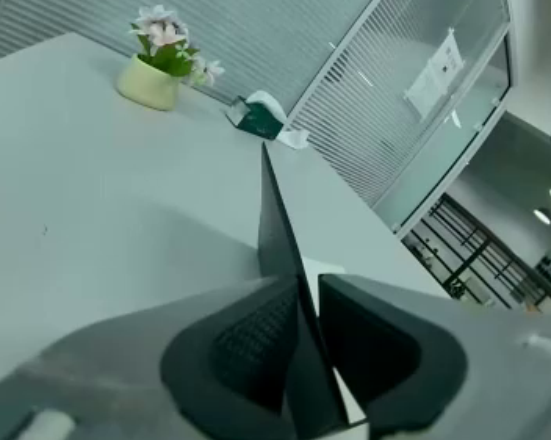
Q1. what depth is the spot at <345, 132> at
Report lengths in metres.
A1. 1.021 m

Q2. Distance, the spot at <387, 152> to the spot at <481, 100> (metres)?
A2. 1.145 m

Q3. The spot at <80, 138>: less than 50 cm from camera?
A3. Yes

